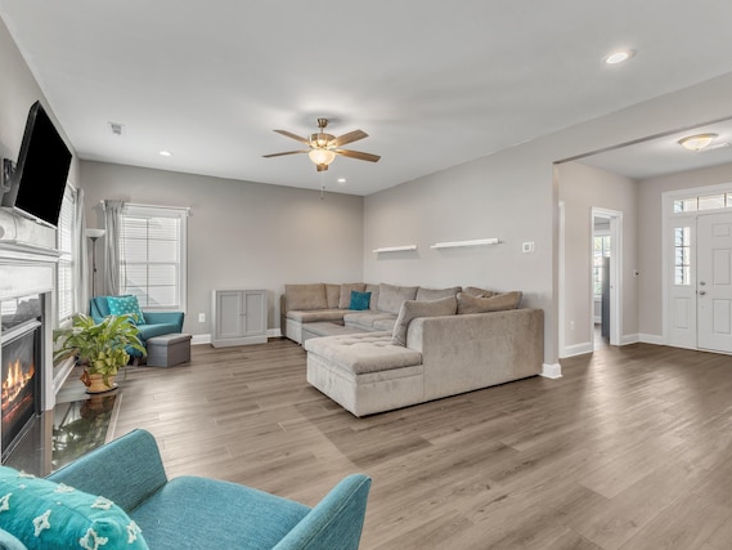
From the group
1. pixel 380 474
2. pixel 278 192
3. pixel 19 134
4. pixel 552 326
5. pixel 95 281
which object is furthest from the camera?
pixel 278 192

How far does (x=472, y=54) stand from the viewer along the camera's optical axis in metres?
2.65

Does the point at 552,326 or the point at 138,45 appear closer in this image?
the point at 138,45

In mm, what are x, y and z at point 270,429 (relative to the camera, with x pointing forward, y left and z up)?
(2732, 718, -1161)

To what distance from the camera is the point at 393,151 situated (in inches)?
188

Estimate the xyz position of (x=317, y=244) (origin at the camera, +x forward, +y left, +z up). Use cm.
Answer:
(699, 94, 59)

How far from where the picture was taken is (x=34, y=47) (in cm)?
252

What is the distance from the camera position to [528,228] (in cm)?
438

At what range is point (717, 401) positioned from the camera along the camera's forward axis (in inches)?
132

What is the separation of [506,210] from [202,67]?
365 cm

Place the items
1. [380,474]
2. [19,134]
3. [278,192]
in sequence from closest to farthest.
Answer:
1. [380,474]
2. [19,134]
3. [278,192]

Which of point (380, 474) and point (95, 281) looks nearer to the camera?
point (380, 474)

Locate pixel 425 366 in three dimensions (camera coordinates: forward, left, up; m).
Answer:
(3.26, -0.52, -0.81)

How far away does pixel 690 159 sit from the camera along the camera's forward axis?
504cm

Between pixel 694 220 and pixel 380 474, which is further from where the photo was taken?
pixel 694 220

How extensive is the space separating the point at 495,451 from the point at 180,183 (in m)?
5.65

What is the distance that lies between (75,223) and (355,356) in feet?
13.2

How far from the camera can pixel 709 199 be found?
5482 millimetres

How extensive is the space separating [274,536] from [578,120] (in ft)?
14.3

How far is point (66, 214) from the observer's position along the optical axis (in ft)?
13.7

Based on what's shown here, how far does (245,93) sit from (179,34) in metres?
0.80

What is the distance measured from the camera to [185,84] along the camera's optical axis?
9.91 feet

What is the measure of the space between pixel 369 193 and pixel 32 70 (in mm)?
5311
